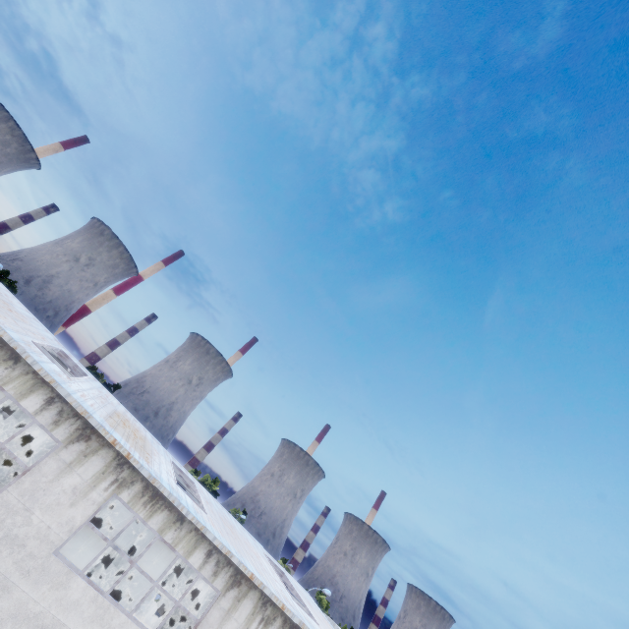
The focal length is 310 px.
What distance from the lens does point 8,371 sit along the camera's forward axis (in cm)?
1023

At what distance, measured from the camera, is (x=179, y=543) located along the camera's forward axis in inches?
455

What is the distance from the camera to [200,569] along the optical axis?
38.3 ft

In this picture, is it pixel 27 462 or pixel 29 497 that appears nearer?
pixel 29 497

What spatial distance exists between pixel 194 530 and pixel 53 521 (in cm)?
448

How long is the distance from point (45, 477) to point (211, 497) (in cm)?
1082

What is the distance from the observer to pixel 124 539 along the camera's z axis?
23.2 metres

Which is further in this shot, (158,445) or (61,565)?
(158,445)

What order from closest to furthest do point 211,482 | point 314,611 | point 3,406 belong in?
point 314,611 → point 3,406 → point 211,482

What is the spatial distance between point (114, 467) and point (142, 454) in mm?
1401

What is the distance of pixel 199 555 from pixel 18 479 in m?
6.57

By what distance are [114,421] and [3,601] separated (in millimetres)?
5606

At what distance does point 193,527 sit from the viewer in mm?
11883

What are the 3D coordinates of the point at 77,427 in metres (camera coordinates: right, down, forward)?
(-8.15, 3.86, 10.80)

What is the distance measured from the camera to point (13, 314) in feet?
43.1

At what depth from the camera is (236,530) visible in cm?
1702

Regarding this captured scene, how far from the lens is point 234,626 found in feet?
38.8

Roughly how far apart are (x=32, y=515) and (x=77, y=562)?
58.3 feet

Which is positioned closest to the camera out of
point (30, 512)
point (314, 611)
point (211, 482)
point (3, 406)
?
point (30, 512)

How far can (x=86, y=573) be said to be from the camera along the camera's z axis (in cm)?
2177

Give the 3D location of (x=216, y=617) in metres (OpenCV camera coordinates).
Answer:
(-3.61, 11.19, 11.61)

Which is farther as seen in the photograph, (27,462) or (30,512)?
(27,462)

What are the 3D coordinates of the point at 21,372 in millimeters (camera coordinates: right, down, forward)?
(-9678, 1929, 10375)
